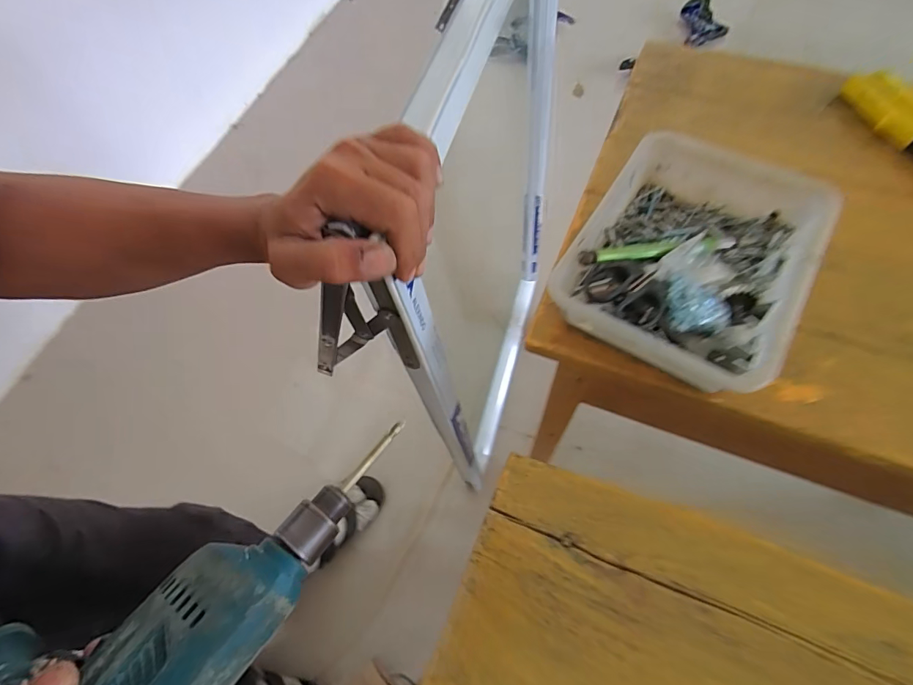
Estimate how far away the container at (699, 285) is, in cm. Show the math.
Edges: (572, 241), (798, 324)
Actual span ≈ 20.7 cm
Span in the image = sqrt((798 - 572)^2 + (324 - 241)^2) = 241 px
Focal length ≈ 440 px
Distance = focal length * actual span / span in the image = 440 * 20.7 / 241 = 37.8 cm
